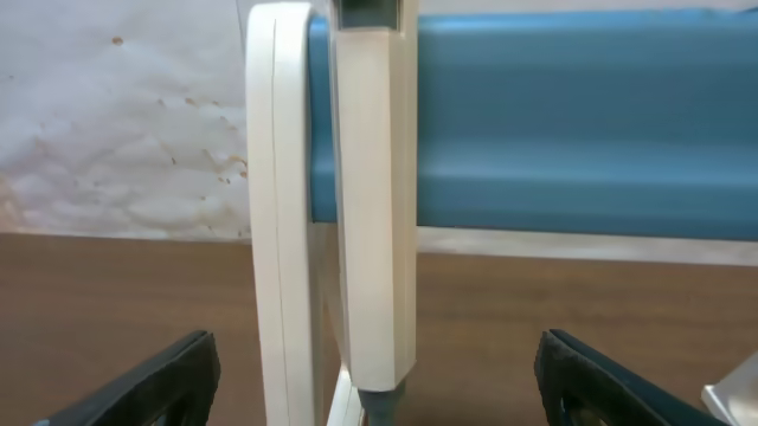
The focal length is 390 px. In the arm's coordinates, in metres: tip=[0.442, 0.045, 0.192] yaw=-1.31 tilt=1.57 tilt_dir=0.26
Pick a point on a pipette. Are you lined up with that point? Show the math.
Pipette: pixel (372, 202)
Spot straight below the gripper: (380, 402)
Offset right in the picture ≈ -0.001 m
Offset up in the picture ≈ 0.024 m
Picture right, in the arm's axes = (cos(yaw), sin(yaw)) = (cos(-1.31), sin(-1.31)) = (0.258, -0.966)
Picture up, in the arm's axes = (-sin(yaw), cos(yaw)) = (0.966, 0.258)
Move = offset right · picture right + offset up · picture up = -0.001 · (0.258, -0.966) + 0.024 · (0.966, 0.258) = (0.023, 0.007) m
Target = tip + move = (0.442, 0.045) + (0.023, 0.007) = (0.465, 0.052) m
Length of the move = √(0.023² + 0.007²) = 0.024 m
Lined up (within 0.02 m)? 0.024 ≥ 0.02, so no
